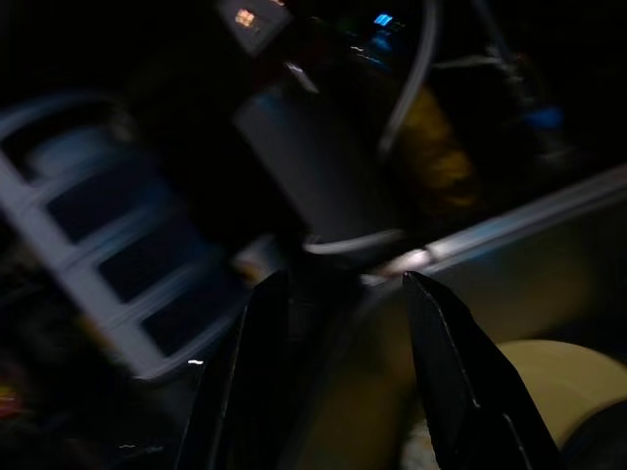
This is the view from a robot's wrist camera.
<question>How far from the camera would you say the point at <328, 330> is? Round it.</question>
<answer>44cm.</answer>
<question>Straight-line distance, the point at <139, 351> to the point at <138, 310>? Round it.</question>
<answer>6cm.</answer>
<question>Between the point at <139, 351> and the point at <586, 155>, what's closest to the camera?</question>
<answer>The point at <586, 155>.</answer>
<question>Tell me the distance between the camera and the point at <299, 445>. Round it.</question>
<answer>33cm.</answer>
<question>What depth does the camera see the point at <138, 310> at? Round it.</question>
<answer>55cm.</answer>
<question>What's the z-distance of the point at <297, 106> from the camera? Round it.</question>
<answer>45cm.</answer>
